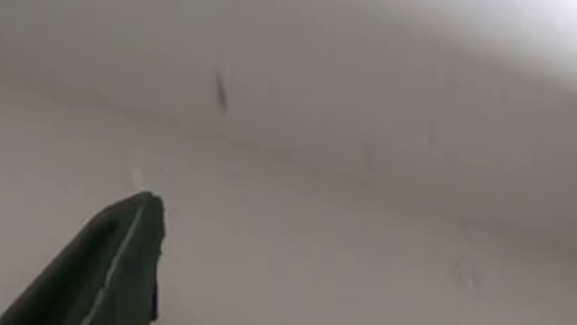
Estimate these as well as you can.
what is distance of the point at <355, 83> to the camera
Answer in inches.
About 9.7in from the camera.
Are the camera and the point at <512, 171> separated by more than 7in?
Yes.
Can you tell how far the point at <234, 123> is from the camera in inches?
About 9.8in from the camera.
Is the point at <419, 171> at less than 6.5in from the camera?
No.
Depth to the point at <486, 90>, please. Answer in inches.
9.7in from the camera.
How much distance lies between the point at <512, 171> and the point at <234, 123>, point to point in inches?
Straight line: 4.0in.
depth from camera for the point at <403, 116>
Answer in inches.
Roughly 9.8in from the viewpoint.
